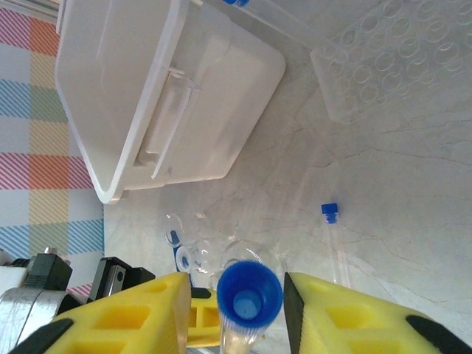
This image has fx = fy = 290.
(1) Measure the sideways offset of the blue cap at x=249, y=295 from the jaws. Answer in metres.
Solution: Something like 0.003 meters right.
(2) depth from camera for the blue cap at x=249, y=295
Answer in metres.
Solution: I'd say 0.077 meters.
